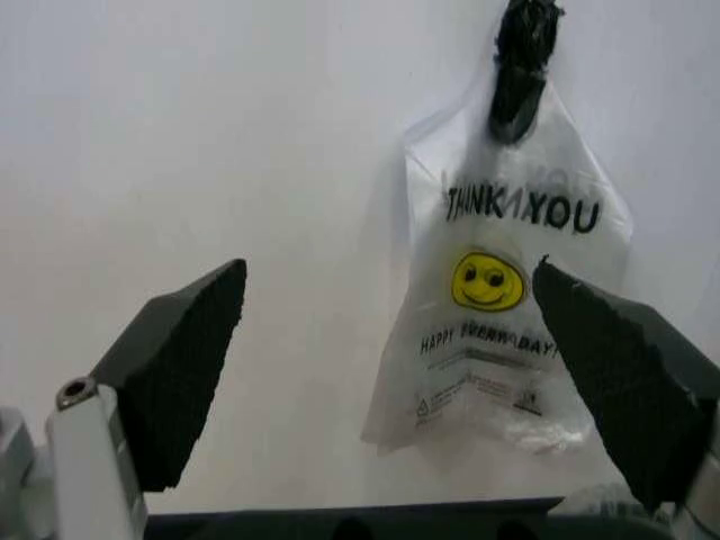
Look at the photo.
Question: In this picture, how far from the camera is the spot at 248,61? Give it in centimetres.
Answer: Close to 42 cm.

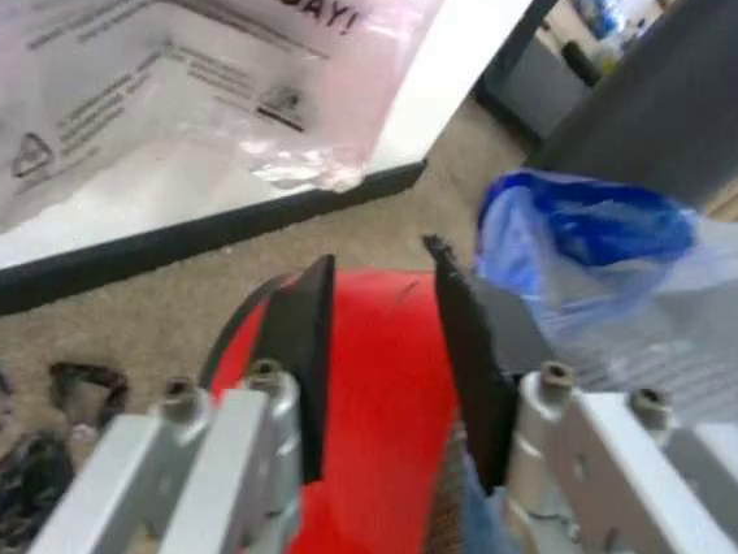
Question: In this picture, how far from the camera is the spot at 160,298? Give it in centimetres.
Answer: Close to 46 cm.

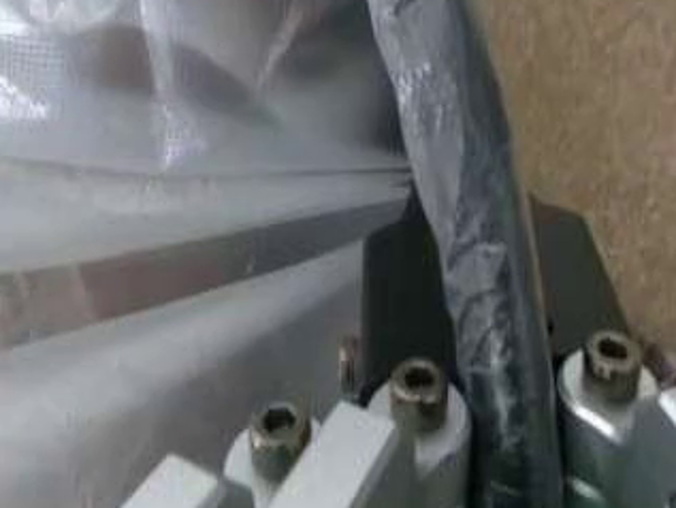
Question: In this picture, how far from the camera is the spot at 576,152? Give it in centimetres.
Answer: Close to 40 cm.

